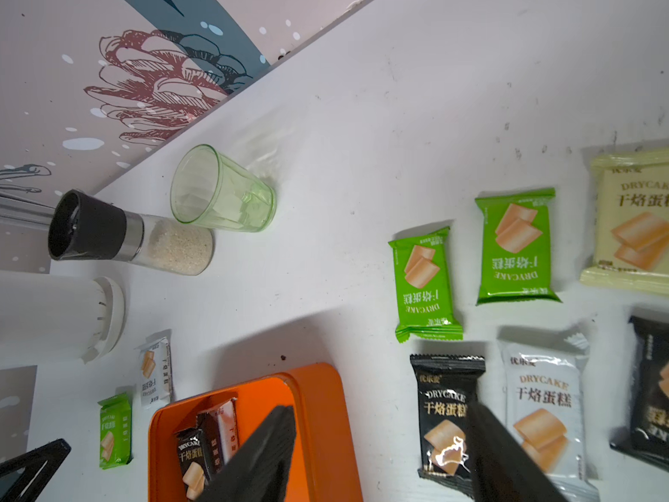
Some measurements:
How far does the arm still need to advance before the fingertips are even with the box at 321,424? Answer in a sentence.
The axial distance from the jaws to the box at 321,424 is 8.0 centimetres.
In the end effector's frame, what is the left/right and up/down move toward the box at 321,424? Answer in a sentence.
Pointing the fingers straight at the box at 321,424 calls for a shift of 4.2 centimetres left and 11.8 centimetres down.
